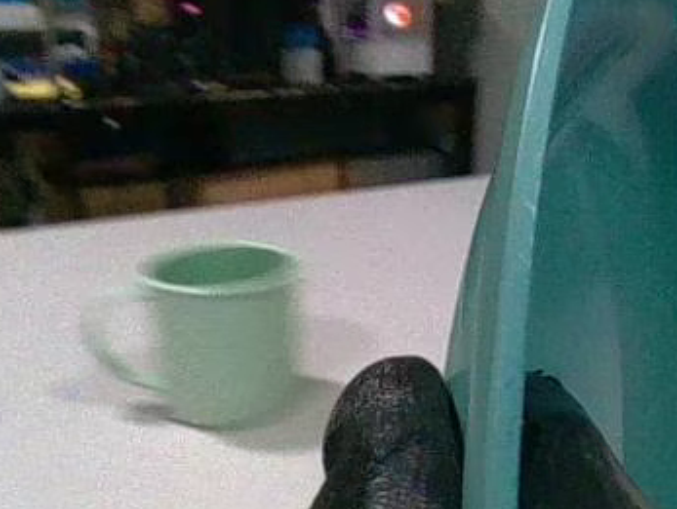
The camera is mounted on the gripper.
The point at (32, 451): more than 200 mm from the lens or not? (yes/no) Yes
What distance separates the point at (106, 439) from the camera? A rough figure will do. Approx. 408 mm
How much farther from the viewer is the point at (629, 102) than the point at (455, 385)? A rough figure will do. Approx. 80 mm
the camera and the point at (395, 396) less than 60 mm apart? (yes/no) No
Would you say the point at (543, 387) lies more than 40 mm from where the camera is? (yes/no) Yes
